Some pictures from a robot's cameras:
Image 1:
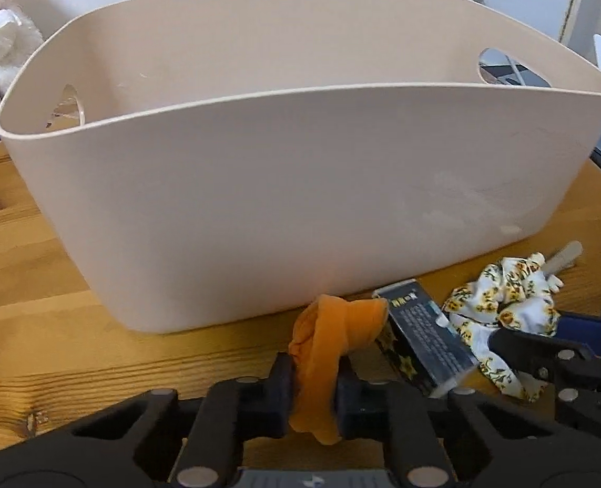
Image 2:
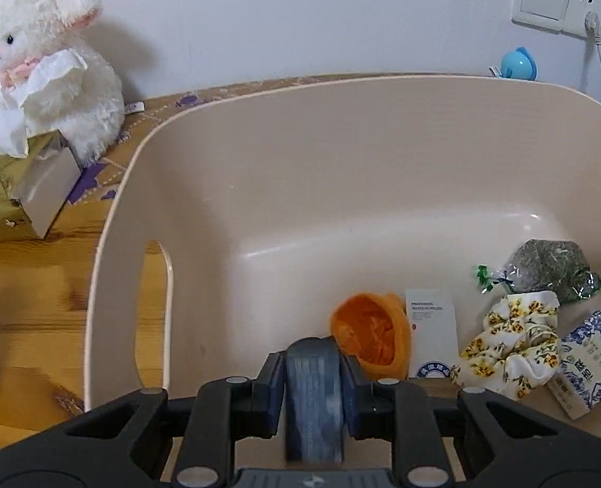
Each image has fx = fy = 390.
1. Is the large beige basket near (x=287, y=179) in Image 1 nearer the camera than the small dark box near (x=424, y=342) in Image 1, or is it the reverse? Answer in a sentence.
Between the small dark box near (x=424, y=342) in Image 1 and the large beige basket near (x=287, y=179) in Image 1, the nearer to the camera turns out to be the large beige basket.
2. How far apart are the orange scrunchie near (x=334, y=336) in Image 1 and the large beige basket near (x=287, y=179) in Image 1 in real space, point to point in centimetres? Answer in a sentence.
The straight-line distance between the orange scrunchie near (x=334, y=336) in Image 1 and the large beige basket near (x=287, y=179) in Image 1 is 5 cm.
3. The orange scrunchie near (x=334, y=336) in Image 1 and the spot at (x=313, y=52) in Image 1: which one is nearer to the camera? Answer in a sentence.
Of the orange scrunchie near (x=334, y=336) in Image 1 and the spot at (x=313, y=52) in Image 1, the shallower in depth is the orange scrunchie near (x=334, y=336) in Image 1.
